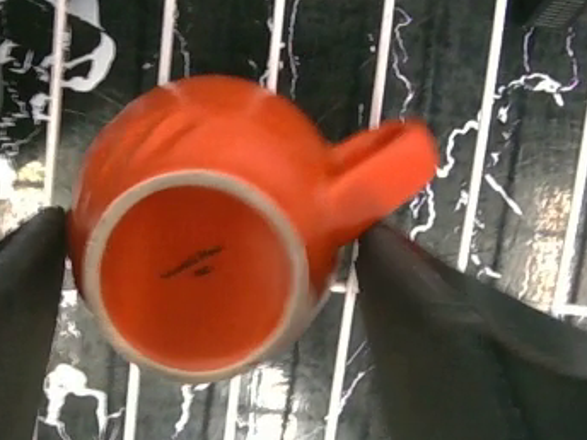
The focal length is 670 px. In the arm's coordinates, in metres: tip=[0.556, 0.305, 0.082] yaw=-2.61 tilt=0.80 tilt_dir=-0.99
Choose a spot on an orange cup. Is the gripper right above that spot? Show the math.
Orange cup: pixel (202, 239)
Going straight down, the gripper lands at: (206, 230)
Offset right in the image ≈ 0.000 m
Offset up in the image ≈ 0.002 m
Image right, in the arm's axes = (cos(yaw), sin(yaw)) = (cos(-2.61), sin(-2.61)) = (-0.862, -0.507)
Image up, in the arm's axes = (-sin(yaw), cos(yaw)) = (0.507, -0.862)
Move = offset right × image right + offset up × image up = 0.000 × (-0.862, -0.507) + 0.002 × (0.507, -0.862) = (0.001, -0.002) m
Target = tip + move = (0.556, 0.305) + (0.001, -0.002) = (0.557, 0.303) m
Length of the move = √(0.001² + (-0.002)²) = 0.002 m
Lined up (within 0.02 m)? 0.002 < 0.02, so yes
